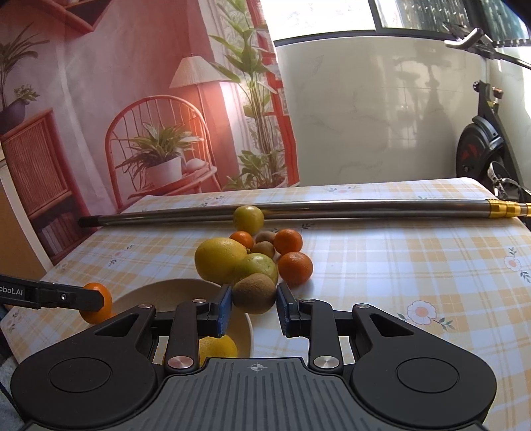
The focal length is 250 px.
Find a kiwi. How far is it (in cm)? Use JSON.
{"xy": [255, 292], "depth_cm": 13.1}
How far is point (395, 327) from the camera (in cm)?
7.1
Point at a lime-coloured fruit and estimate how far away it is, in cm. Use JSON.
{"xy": [248, 217], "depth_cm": 35.8}
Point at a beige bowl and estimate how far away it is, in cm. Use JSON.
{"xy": [166, 293], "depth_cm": 27.1}
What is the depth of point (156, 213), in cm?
49.0
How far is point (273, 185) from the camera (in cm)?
121.0
